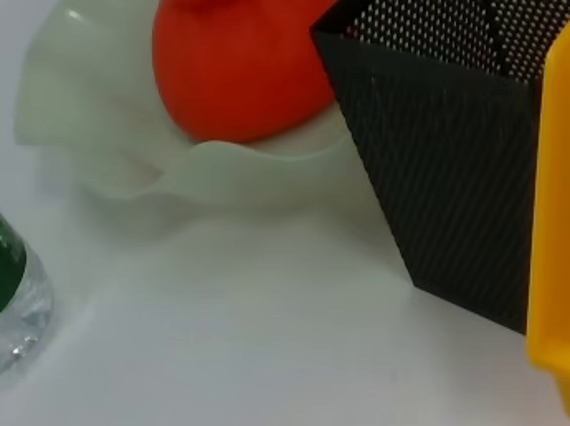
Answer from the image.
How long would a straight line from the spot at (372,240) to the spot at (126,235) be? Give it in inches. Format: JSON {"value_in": 4.3}
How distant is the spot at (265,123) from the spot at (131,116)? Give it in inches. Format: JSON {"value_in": 2.8}
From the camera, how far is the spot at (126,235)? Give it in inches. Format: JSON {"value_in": 16.1}
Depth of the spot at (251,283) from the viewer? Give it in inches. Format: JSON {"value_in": 14.4}
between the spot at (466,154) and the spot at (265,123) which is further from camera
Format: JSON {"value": "spot at (265,123)"}
